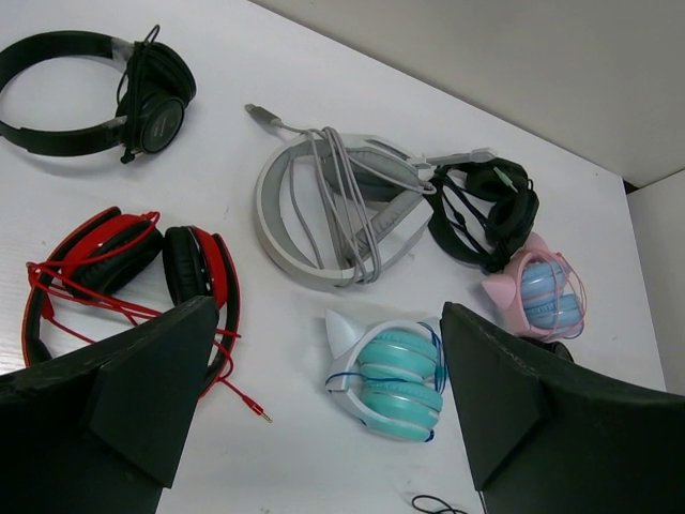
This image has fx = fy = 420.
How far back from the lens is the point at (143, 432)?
That's 10.0cm.
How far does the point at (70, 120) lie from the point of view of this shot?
Close to 41.4cm.
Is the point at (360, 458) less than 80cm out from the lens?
yes
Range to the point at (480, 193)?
I'd estimate 64.2cm.
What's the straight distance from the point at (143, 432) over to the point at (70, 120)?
42.5cm or so.
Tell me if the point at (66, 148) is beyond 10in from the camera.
yes
